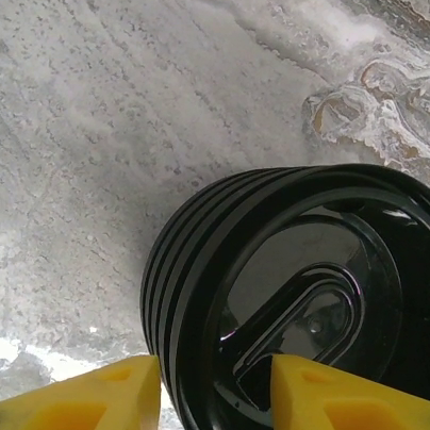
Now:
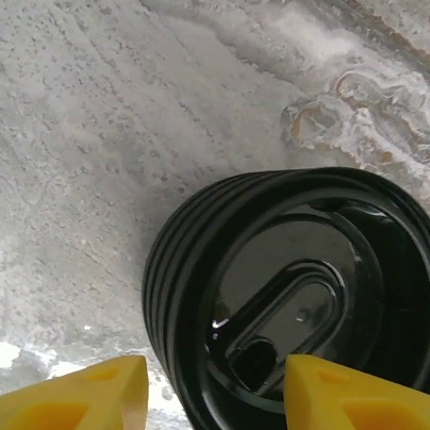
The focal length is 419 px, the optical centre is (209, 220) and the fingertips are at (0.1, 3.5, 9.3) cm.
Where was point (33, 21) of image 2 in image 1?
out of view
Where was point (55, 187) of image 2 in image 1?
[61, 179]
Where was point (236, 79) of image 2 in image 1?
[256, 66]
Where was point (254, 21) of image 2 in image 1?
[276, 4]
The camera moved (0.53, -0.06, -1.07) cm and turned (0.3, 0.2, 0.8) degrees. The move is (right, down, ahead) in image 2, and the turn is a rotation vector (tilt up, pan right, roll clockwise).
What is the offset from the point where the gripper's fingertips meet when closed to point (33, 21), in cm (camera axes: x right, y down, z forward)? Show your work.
In image 1: out of view, so can't triangulate
Depth ≈ 14.8 cm
Right of the camera = (x − centre x) × depth ÷ focal length = (33 − 209) × 14.8 ÷ 419 = -6.2 cm
Down from the camera = (y − centre y) × depth ÷ focal length = (21 − 220) × 14.8 ÷ 419 = -7.0 cm
Offset = (right, down, depth) − fingertips = (-6.2, -7.0, 14.8) − (0.1, 3.5, 9.3) = (-6.3, -10.5, 5.5) cm
Is that point where the fingertips would close? no
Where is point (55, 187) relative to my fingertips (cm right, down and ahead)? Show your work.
In image 1: (61, 179)
Lens distortion: small
Corrected for the turn = (61, 179) rotated by (-0.3, -0.2, -0.8) degrees = (59, 183)
Disparity in x = 59 − 55 = 4 px, too small to triangulate
Depth ≈ 15.7 cm
Right of the camera = (x − centre x) × depth ÷ focal length = (55 − 209) × 15.7 ÷ 419 = -5.8 cm
Down from the camera = (y − centre y) × depth ÷ focal length = (187 − 220) × 15.7 ÷ 419 = -1.2 cm
Offset = (right, down, depth) − fingertips = (-5.8, -1.2, 15.7) − (0.1, 3.5, 9.3) = (-5.9, -4.7, 6.4) cm
Is that point where the fingertips would close? no
